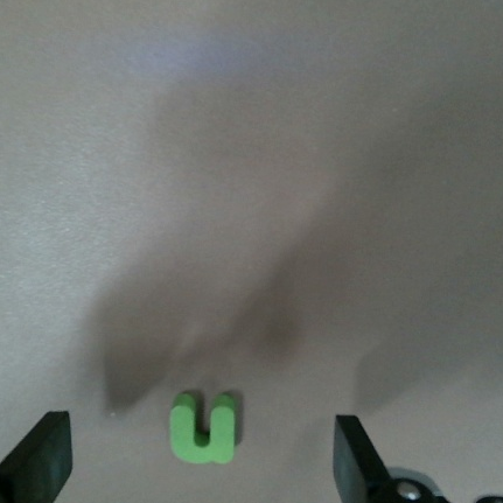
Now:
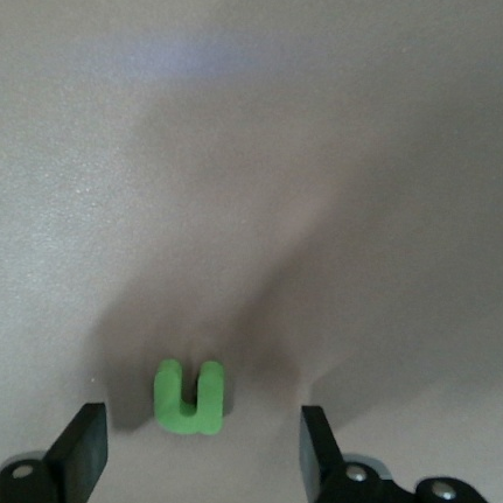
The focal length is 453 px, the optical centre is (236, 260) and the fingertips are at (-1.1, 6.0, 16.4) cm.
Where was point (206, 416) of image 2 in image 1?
[219, 447]
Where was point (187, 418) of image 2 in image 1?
[201, 448]
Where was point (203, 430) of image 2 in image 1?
[217, 459]
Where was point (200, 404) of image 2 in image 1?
[213, 435]
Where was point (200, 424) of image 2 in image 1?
[214, 453]
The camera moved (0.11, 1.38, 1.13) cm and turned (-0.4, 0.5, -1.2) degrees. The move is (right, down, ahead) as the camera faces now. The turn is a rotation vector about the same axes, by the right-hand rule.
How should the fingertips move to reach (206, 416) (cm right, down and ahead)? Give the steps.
In image 1: (219, 447)
Lens distortion: small
Corrected for the turn = (219, 447) rotated by (0.4, -0.5, 1.2) degrees = (211, 443)
Disparity in y = 443 - 416 = 27 px
Pixels from centre = 443 - 260 = 183 px
Depth = (focal length × move down - pixels from centre × move ahead) / disparity = (453 × 1.38 - 183 × 1.13) / 27 = (625.14 - 206.79) / 27 = 418.35 / 27 = 15.5 cm
Right of the camera = (x - centre x) × depth / focal length = (206 - 236) × 15.5 / 453 = -1.0 cm
Down from the camera = (y - centre y) × depth / focal length = (416 - 260) × 15.5 / 453 = 5.3 cm
Offset = (right, down, depth) - fingertips = (-1.0, 5.3, 15.5) - (-1.1, 6.0, 16.4) = (0.1, -0.7, -0.9) cm
Is that point where the fingertips would close? yes
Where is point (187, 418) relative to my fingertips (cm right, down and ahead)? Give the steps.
In image 1: (201, 448)
Lens distortion: small
Corrected for the turn = (201, 448) rotated by (0.4, -0.5, 1.2) degrees = (193, 444)
Disparity in y = 444 - 418 = 26 px
Pixels from centre = 444 - 260 = 184 px
Depth = (focal length × move down - pixels from centre × move ahead) / disparity = (453 × 1.38 - 184 × 1.13) / 26 = (625.14 - 207.92) / 26 = 417.22 / 26 = 16.0 cm
Right of the camera = (x - centre x) × depth / focal length = (187 - 236) × 16.0 / 453 = -1.7 cm
Down from the camera = (y - centre y) × depth / focal length = (418 - 260) × 16.0 / 453 = 5.6 cm
Offset = (right, down, depth) - fingertips = (-1.7, 5.6, 16.0) - (-1.1, 6.0, 16.4) = (-0.6, -0.4, -0.4) cm
Is that point where the fingertips would close? yes
